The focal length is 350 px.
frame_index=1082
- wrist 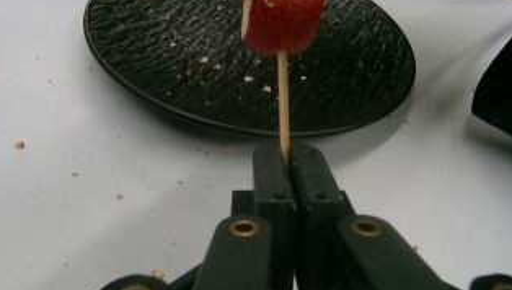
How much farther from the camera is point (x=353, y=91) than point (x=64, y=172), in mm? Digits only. 52
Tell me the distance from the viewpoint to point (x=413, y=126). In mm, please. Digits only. 219
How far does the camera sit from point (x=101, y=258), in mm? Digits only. 134
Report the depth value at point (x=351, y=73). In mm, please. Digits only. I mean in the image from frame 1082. 225
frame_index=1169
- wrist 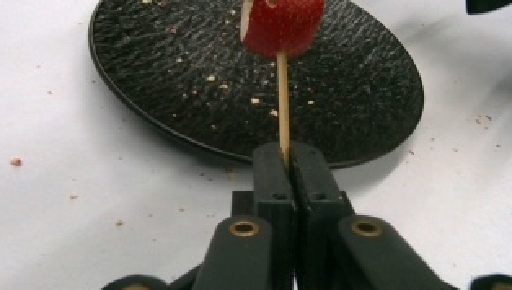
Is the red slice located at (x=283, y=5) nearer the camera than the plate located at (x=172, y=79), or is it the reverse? red slice
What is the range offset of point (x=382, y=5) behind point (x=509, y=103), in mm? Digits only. 75
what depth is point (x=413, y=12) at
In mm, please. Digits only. 364
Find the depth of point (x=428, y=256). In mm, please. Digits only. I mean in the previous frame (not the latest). 158
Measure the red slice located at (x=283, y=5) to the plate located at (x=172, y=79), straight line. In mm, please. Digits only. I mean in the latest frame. 117
